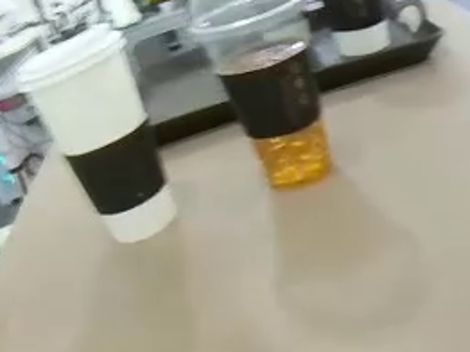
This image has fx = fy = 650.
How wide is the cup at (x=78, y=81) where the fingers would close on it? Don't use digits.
Three inches
